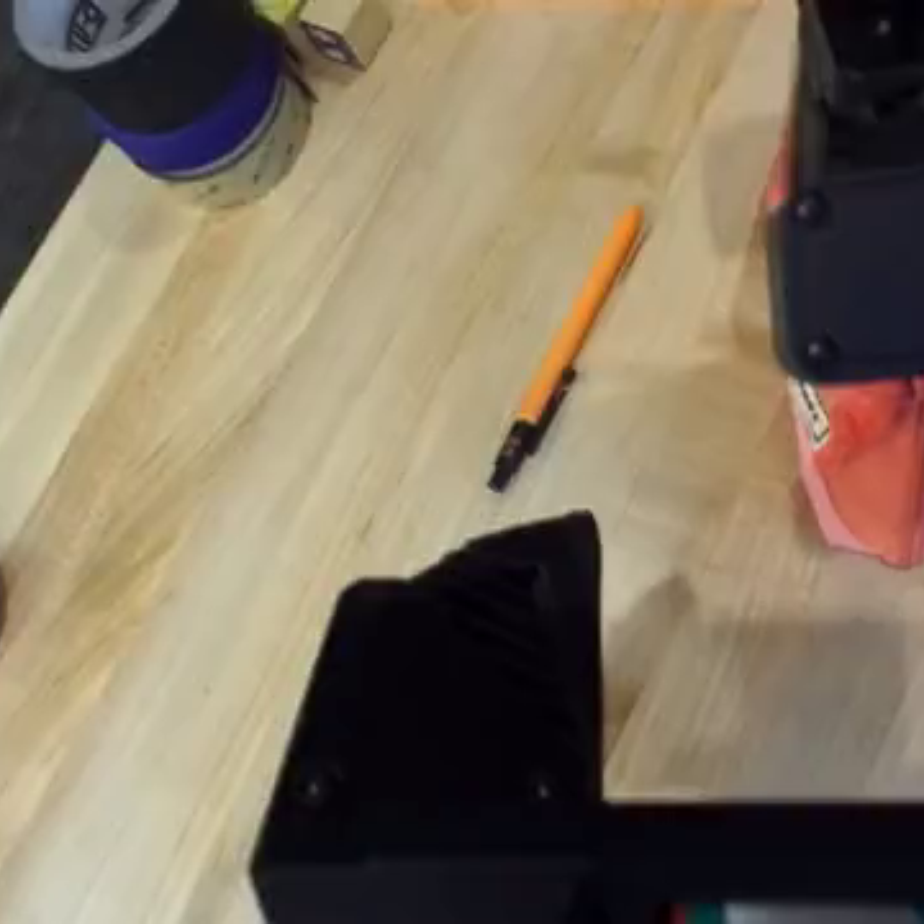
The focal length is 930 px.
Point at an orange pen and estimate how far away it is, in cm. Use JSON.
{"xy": [547, 386], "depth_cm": 41.5}
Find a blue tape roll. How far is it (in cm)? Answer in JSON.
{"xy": [168, 152], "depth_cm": 45.5}
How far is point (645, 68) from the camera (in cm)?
45.5
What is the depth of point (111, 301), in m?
0.493
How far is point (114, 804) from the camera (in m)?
0.419
